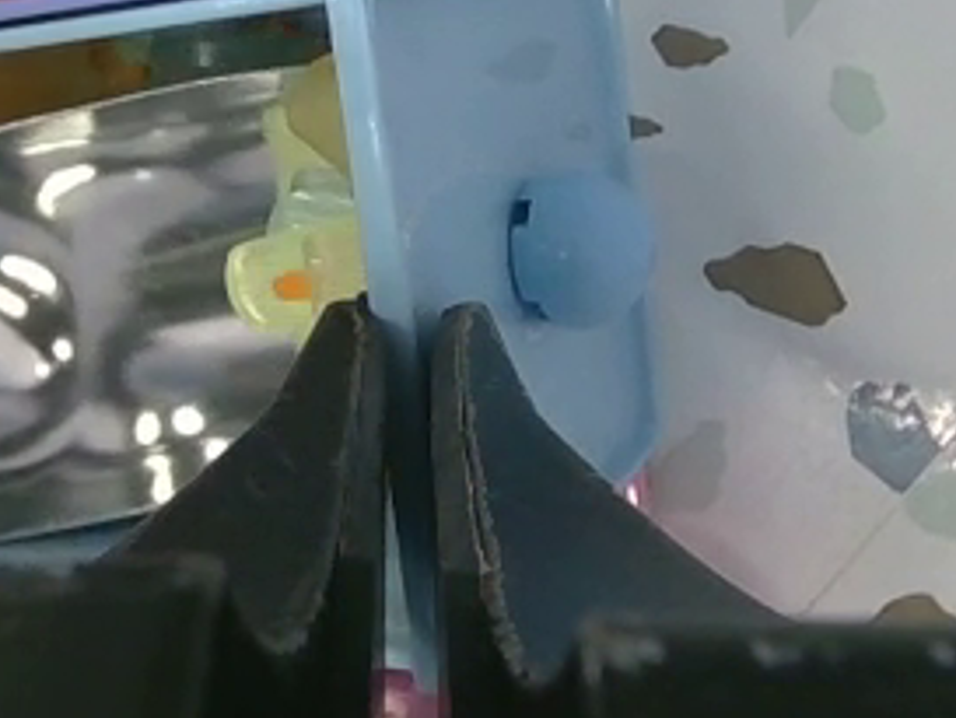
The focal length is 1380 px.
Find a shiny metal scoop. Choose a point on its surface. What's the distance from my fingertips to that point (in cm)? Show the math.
Where the fingertips would meet: at (410, 338), depth ≈ 14.9 cm
Shiny metal scoop: at (1, 351), depth ≈ 20.4 cm
Forward = object depth - fingertip depth = 20.4 - 14.9 = 5.5 cm
Right of the fingertips ≈ -6.1 cm
Down from the fingertips ≈ 0.9 cm
Distance = √(forward² + right² + down²) = √(5.5² + (-6.1)² + 0.9²) = 8.3 cm
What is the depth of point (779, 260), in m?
0.194
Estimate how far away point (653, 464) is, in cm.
20.8
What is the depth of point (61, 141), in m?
0.203
